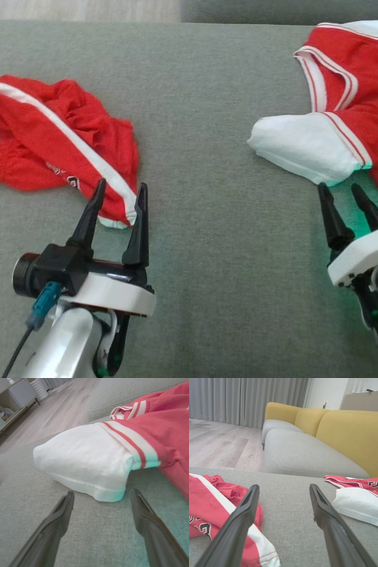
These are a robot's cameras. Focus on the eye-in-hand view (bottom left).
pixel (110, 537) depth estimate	110 millimeters
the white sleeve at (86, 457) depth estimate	132 millimeters
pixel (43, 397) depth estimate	2923 millimeters
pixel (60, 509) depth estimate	87 millimeters
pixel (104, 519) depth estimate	123 millimeters
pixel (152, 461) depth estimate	104 millimeters
